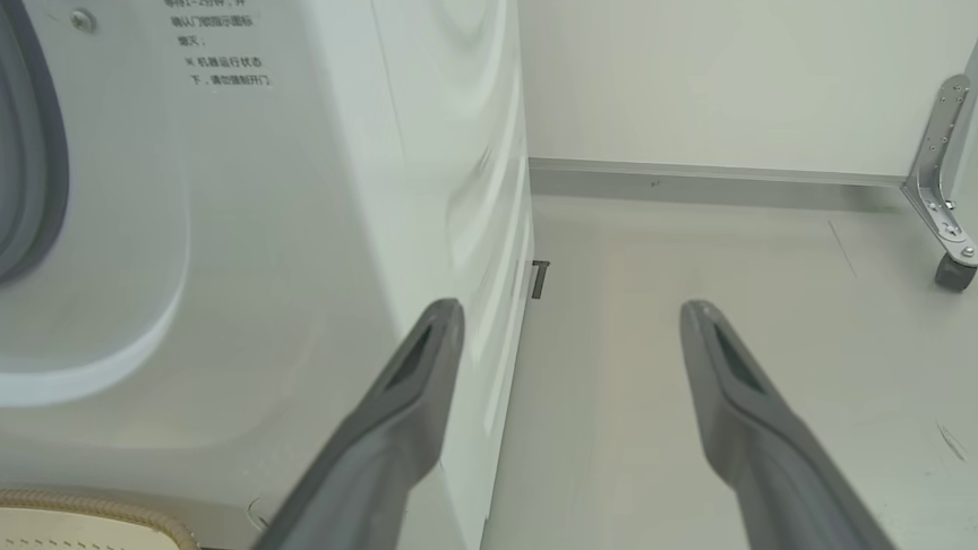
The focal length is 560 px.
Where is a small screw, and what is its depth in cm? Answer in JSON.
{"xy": [79, 18], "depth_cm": 19.1}
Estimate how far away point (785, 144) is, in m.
0.78
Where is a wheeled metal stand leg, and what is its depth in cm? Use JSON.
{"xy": [960, 264], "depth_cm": 67.3}
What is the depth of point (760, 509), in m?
0.07
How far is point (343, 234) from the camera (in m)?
0.22
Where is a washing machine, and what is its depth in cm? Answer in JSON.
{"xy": [180, 162], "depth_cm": 20.7}
